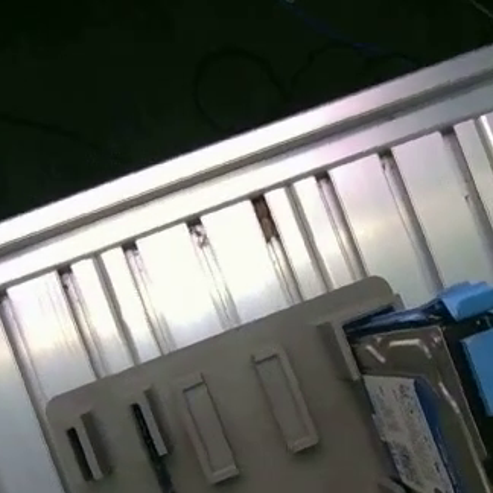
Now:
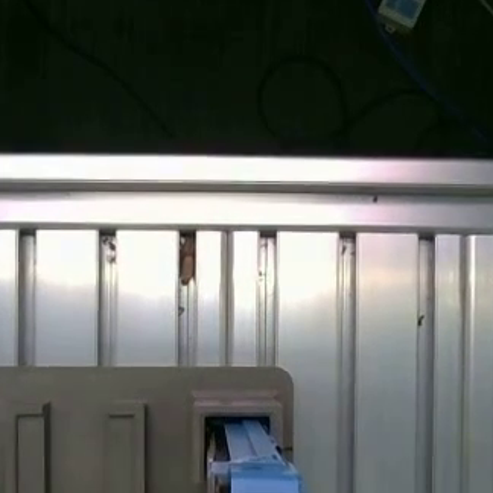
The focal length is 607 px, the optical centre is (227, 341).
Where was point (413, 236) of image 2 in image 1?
[436, 134]
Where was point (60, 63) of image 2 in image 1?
[8, 138]
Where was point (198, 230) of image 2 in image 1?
[265, 193]
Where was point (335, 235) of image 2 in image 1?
[375, 156]
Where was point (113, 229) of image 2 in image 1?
[197, 217]
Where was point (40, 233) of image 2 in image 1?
[139, 242]
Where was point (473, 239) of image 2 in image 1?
[484, 118]
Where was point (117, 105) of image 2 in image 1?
[74, 157]
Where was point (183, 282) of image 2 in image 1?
[268, 239]
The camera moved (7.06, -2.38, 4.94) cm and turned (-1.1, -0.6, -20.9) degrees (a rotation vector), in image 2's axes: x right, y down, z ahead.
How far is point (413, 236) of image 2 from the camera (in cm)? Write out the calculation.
Same point in image 1: (436, 134)
Lens distortion: small
With the camera's turn undone = (436, 134) rotated by (1.1, 0.6, 20.9) degrees = (507, 211)
Disparity in x = 507 - 413 = 94 px
Pixels from centre = 507 - 227 = 280 px
Depth = (focal length * move right - pixels from centre * move ahead) / disparity = (607 * 7.06 - 280 * 4.94) / 94 = (4285.42 - 1383.2) / 94 = 2902.22 / 94 = 30.9 cm
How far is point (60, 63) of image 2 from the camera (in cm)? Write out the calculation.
Same point in image 1: (8, 138)
Lens distortion: small
With the camera's turn undone = (8, 138) rotated by (1.1, 0.6, 20.9) degrees = (103, 62)
Disparity in x = 103 - 60 = 43 px
Pixels from centre = 103 - 227 = -124 px
Depth = (focal length * move right - pixels from centre * move ahead) / disparity = (607 * 7.06 - (-124) * 4.94) / 43 = (4285.42 - (-612.56)) / 43 = 4897.98 / 43 = 113.9 cm
